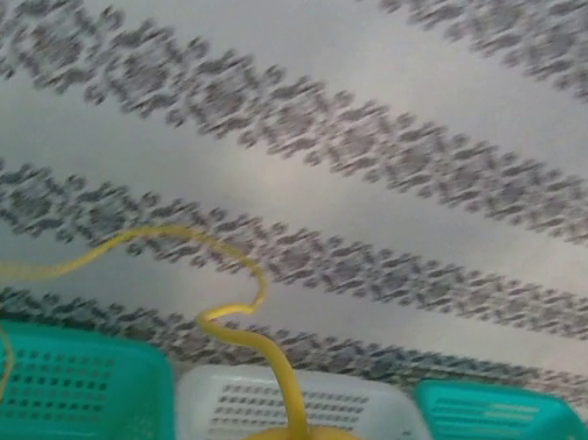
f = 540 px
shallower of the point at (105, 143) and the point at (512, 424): the point at (105, 143)
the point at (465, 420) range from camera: 26 inches
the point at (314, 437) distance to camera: 3 inches
